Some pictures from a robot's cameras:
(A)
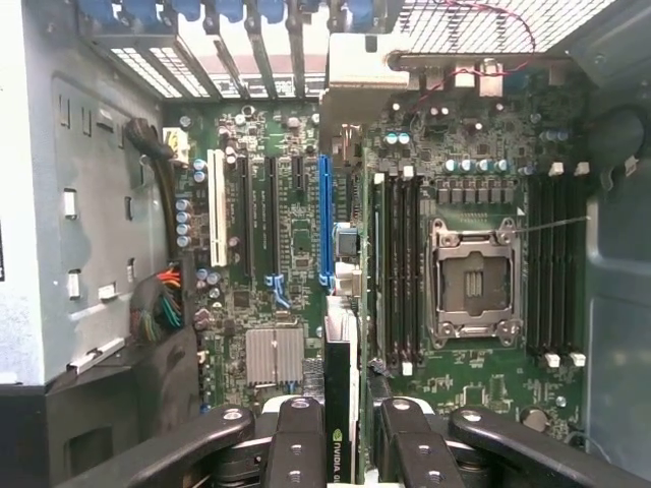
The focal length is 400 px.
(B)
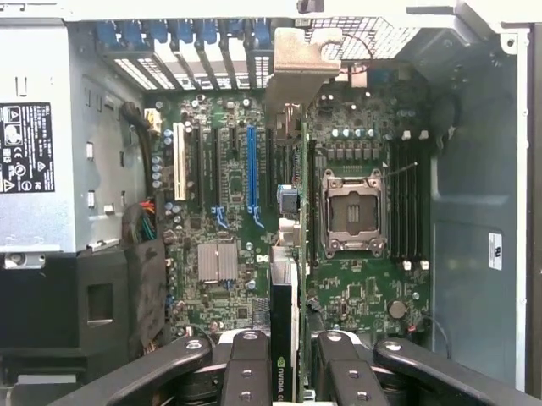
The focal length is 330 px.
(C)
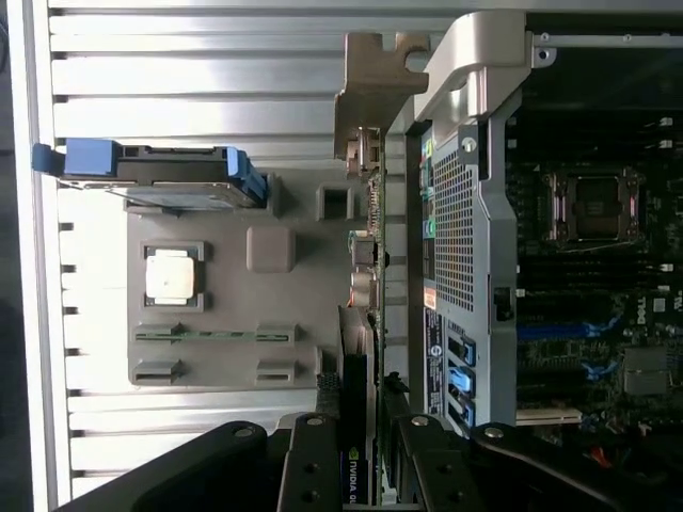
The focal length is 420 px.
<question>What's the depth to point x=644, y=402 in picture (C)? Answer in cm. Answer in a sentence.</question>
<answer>Relative to the camera, point x=644, y=402 in picture (C) sits at a depth of 40.7 cm.</answer>
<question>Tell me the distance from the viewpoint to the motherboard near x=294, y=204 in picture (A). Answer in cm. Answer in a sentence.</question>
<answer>The camera sees the motherboard near x=294, y=204 in picture (A) at a depth of 30.9 cm.</answer>
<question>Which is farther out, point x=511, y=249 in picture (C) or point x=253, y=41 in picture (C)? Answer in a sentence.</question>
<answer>Seen from the camera, of point x=511, y=249 in picture (C) and point x=253, y=41 in picture (C) the further one is point x=253, y=41 in picture (C).</answer>
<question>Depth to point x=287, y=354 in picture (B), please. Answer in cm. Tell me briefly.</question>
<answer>Point x=287, y=354 in picture (B) is at a depth of 12.2 cm.</answer>
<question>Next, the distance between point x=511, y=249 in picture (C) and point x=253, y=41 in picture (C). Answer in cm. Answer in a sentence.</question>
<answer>From point x=511, y=249 in picture (C) to point x=253, y=41 in picture (C) it is 31.4 cm.</answer>
